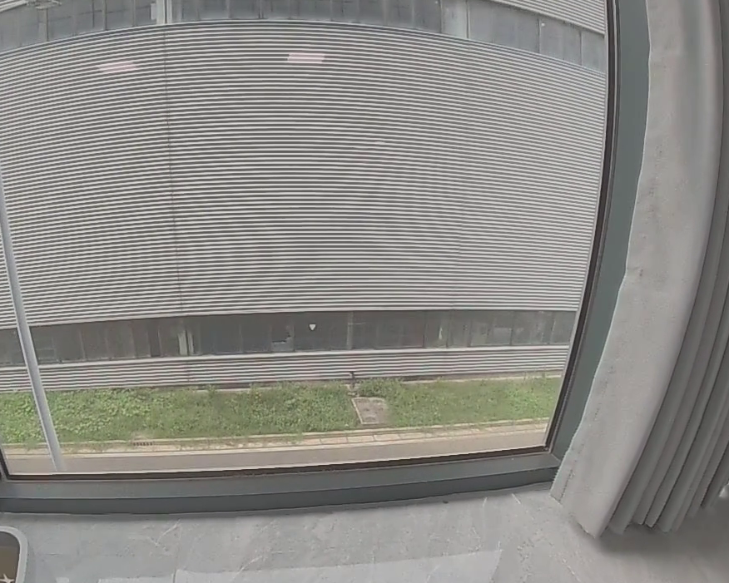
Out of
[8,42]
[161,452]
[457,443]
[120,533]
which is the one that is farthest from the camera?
[457,443]

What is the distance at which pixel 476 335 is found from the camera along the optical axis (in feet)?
3.273

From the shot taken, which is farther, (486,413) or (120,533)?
(486,413)

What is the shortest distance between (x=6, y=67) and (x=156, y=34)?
291mm

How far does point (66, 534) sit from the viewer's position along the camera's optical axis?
2.209ft

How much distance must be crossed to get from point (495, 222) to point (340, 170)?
34.6 centimetres

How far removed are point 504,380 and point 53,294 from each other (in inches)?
40.54

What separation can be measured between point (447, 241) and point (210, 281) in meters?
0.485

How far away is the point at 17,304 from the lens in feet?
2.264

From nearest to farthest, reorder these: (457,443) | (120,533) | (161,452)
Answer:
(120,533), (161,452), (457,443)

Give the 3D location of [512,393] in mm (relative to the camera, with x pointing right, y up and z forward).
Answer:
(376, -242, 1069)

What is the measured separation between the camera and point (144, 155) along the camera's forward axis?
722mm

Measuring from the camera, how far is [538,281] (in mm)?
1009

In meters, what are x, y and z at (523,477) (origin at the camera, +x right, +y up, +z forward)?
(0.424, -0.452, 1.037)

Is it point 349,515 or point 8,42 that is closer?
point 8,42

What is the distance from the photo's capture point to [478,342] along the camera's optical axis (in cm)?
100.4

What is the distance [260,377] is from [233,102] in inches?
21.40

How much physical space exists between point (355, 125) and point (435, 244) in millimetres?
283

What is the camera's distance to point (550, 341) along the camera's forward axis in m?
1.061

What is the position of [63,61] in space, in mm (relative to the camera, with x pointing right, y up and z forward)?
(-507, 450, 640)

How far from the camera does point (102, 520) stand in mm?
741

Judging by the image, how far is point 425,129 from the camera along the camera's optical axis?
0.858 metres

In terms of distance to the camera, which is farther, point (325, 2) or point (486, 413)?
point (486, 413)
